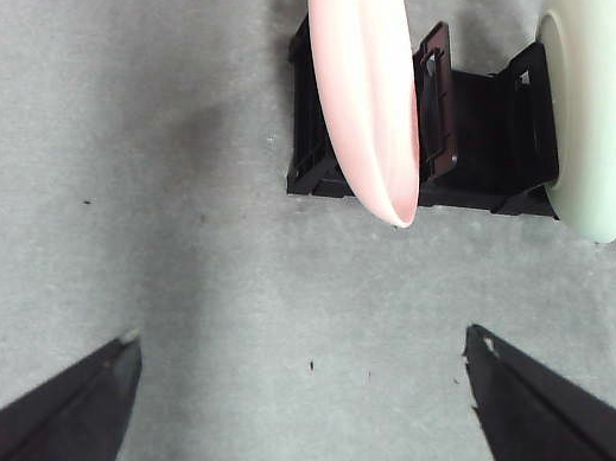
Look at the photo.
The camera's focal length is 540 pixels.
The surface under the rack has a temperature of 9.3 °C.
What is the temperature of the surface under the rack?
The surface under the rack is at 9.3 °C.
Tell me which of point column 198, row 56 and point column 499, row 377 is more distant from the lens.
point column 198, row 56
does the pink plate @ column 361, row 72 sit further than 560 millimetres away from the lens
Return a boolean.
False
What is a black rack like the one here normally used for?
Holding dishes upright
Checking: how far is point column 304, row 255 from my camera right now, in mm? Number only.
381
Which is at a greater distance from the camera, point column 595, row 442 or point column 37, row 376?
point column 37, row 376
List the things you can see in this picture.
Pink dish, pale green dish, black rack, gripper fingers, grey surface
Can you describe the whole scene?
A black rack stands on a grey, speckled surface and holds a pink dish and a pale green dish upright. Two dark, blurry gripper fingers reach in from the bottom corners. The surface between the fingers and the rack is mostly bare, with a few small dark specks.
